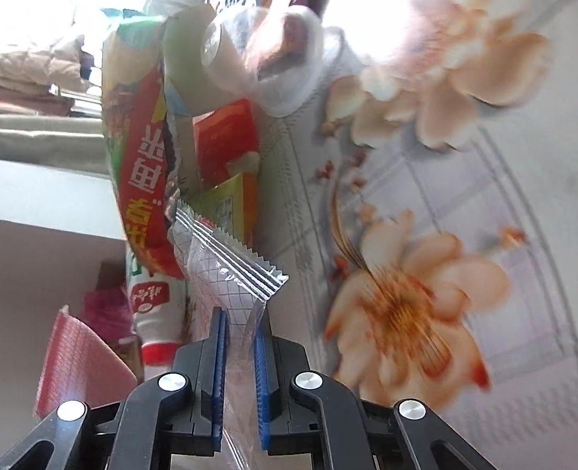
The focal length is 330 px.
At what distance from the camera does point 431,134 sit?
0.403 feet

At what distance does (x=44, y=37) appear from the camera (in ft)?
3.642

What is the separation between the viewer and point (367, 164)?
0.152 meters

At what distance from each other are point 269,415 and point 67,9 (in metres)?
2.252

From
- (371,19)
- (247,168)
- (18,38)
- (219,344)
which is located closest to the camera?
(219,344)

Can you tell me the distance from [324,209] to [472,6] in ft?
0.423

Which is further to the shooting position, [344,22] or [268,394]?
[344,22]

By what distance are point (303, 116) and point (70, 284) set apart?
1347 mm

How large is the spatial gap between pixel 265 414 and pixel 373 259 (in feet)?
0.288

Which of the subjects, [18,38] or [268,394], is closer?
[268,394]

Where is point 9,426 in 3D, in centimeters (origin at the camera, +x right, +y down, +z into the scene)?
(-116.3, 83.6, 85.2)

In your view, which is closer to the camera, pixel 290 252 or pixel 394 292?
pixel 394 292

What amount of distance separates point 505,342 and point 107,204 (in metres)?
1.293

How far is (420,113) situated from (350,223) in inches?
2.40

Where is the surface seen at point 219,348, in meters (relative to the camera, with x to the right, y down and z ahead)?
(-0.020, 0.034, 0.095)

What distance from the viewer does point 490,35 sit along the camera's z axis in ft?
0.319

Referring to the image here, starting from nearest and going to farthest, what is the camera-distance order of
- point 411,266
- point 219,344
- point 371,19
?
point 219,344, point 411,266, point 371,19

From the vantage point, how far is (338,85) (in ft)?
0.576

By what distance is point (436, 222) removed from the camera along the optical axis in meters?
0.117

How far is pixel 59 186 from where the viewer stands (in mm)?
1033

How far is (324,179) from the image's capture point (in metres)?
0.177

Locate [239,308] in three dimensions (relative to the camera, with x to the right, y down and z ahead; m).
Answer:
(-0.017, 0.026, 0.115)

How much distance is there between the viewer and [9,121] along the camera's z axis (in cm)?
99.8
